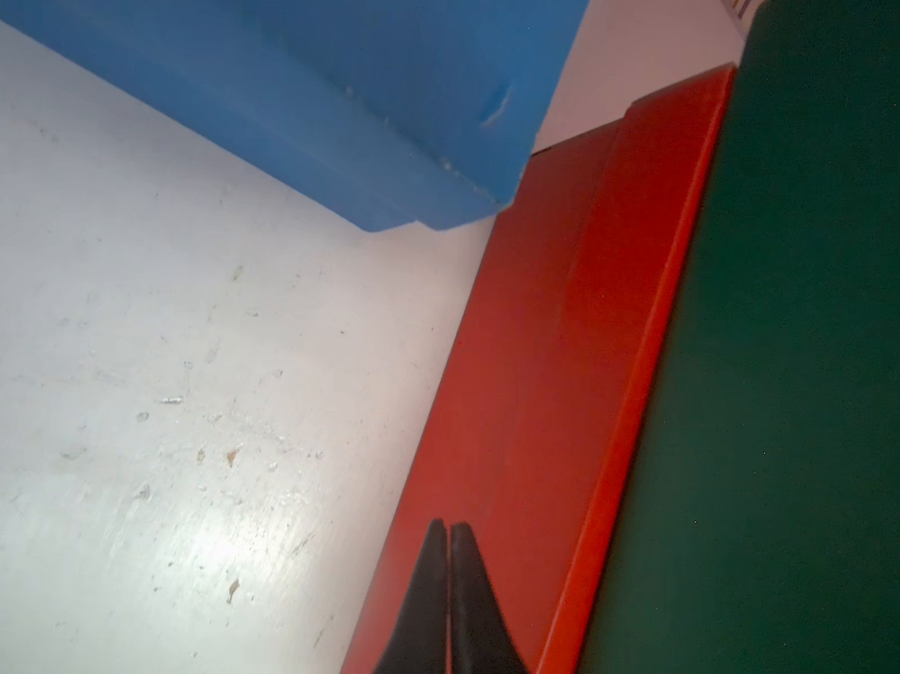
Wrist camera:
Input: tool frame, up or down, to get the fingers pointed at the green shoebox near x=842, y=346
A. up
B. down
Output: A
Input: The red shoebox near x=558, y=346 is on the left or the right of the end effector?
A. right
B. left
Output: A
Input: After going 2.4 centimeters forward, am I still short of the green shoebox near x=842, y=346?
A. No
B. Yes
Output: A
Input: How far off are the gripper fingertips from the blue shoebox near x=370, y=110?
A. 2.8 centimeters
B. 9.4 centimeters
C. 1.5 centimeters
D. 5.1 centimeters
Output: B
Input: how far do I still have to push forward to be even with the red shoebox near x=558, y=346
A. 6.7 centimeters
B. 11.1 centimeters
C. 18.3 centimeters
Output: A
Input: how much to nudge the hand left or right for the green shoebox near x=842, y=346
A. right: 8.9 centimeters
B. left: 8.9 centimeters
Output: A
